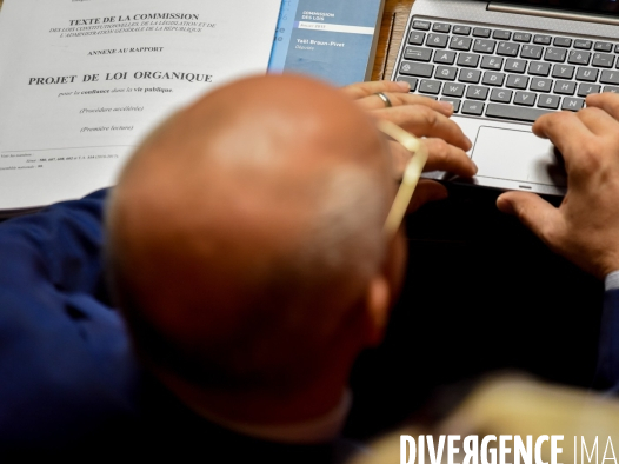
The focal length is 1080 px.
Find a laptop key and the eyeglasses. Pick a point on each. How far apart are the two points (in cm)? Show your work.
Laptop key: at (514, 112), depth: about 79.4 cm
Eyeglasses: at (406, 176), depth: about 63.4 cm
Gap in the image plane: about 10.4 cm
Depth gap = 79.4 - 63.4 = 16.0 cm
Distance = sqrt(gap in the image plane^2 + depth gap^2) = sqrt(10.4^2 + 16.0^2) = 19.1 cm
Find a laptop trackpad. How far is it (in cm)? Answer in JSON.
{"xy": [517, 157], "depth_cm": 77.6}
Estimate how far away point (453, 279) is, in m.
0.897
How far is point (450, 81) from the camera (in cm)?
81.4
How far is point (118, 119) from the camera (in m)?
0.871
